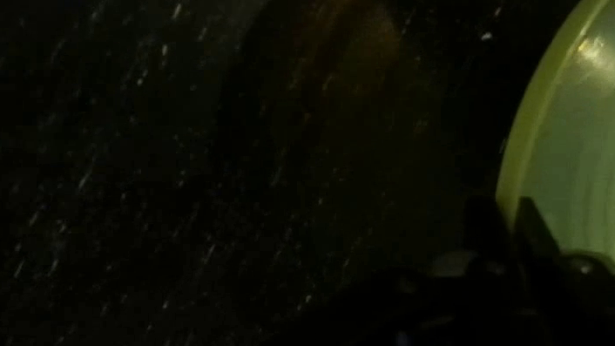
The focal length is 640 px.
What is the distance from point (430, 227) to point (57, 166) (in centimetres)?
13.2

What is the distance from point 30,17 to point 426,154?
0.444ft

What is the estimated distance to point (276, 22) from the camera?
0.667ft

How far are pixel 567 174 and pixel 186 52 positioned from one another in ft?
0.385

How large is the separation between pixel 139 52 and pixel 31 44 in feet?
0.089

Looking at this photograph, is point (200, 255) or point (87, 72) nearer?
point (87, 72)

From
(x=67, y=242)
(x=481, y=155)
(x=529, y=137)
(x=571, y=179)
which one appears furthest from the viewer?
(x=481, y=155)

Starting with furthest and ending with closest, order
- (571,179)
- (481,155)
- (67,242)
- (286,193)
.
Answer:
(481,155)
(286,193)
(67,242)
(571,179)

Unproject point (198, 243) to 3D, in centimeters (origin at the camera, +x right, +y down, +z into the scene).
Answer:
(-3.5, 2.3, 21.3)

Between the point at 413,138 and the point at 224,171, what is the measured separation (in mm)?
71

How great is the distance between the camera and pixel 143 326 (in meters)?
0.213

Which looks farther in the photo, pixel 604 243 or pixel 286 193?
pixel 286 193

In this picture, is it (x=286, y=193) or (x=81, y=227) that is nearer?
(x=81, y=227)

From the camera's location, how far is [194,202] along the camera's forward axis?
0.209m

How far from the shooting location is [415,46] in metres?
0.224

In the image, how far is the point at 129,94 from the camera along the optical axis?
0.193 m

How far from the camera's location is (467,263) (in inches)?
5.10

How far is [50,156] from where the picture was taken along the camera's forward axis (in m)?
0.190

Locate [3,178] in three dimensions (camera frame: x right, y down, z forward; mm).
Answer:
(-82, 1, 187)

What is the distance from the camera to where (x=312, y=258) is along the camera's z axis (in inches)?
9.04

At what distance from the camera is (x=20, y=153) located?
0.613ft

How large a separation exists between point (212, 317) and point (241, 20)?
99 mm

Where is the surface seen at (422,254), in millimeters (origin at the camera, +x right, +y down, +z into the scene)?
(46, 32, 248)
